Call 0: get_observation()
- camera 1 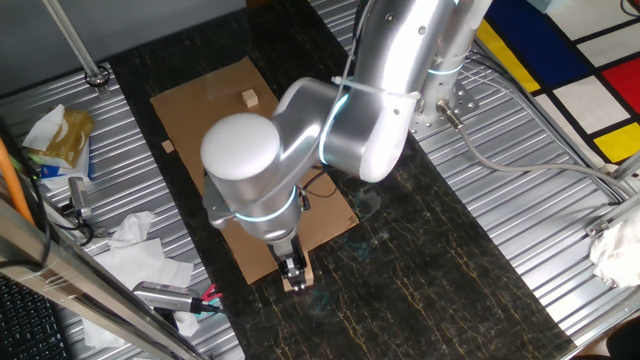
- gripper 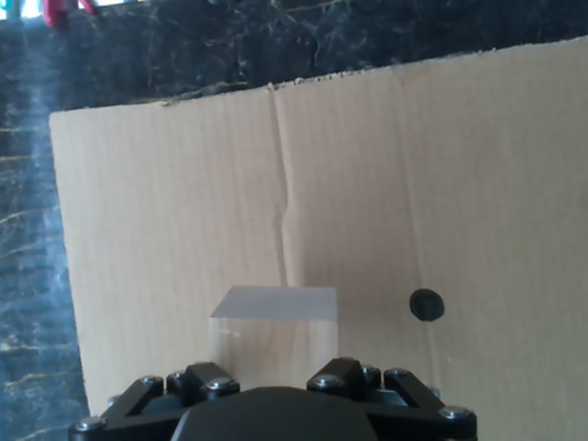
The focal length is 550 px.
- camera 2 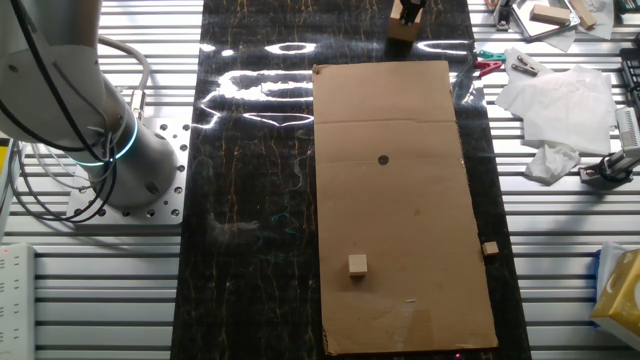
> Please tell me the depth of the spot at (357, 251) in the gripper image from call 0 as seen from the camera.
14.2 inches
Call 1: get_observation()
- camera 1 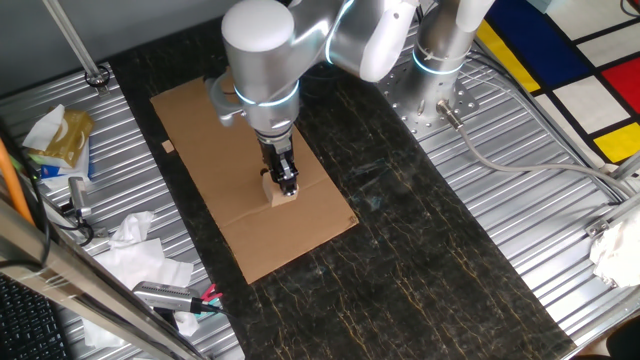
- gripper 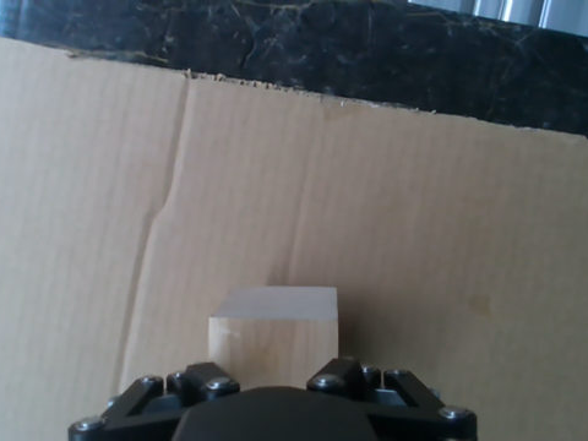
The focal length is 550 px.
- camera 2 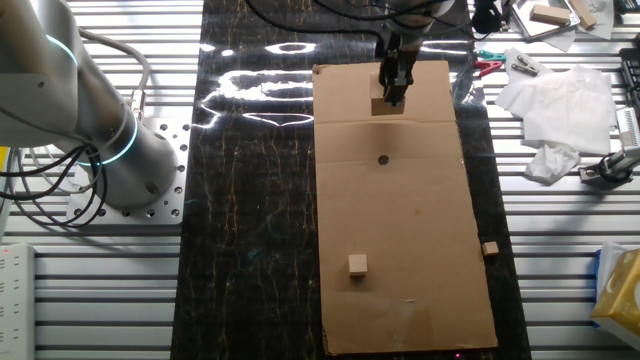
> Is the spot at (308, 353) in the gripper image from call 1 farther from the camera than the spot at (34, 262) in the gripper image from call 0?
No
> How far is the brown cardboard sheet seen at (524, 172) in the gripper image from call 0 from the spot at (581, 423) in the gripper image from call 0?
6.6 inches
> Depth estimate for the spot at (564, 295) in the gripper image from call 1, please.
12.6 inches
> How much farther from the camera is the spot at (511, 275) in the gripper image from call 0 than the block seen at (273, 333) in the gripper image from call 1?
6.8 inches
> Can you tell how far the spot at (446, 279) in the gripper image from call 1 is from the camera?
12.7 inches
